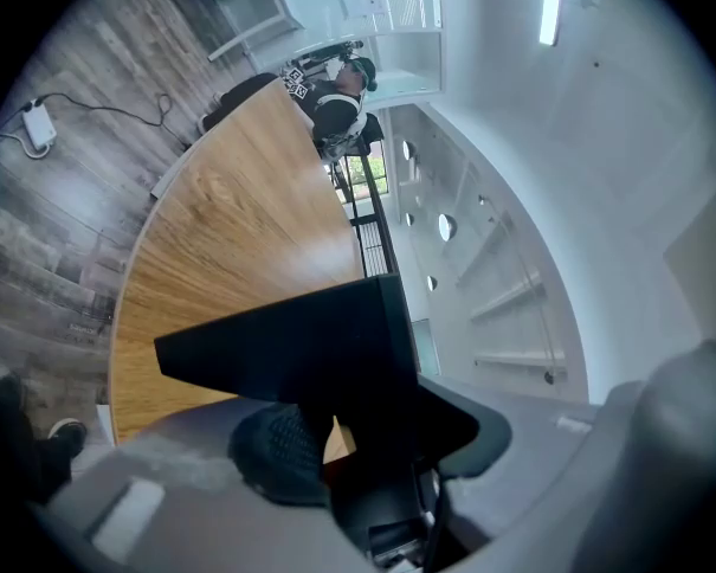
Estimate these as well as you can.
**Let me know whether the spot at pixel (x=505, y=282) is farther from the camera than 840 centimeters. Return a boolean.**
False

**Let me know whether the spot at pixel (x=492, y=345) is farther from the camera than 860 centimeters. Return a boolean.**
False

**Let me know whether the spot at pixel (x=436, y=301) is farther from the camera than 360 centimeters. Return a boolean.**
True

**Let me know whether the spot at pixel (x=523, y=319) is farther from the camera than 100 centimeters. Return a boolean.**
True

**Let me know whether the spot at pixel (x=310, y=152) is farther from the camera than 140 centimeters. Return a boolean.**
False

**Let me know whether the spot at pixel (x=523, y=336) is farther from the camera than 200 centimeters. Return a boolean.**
True

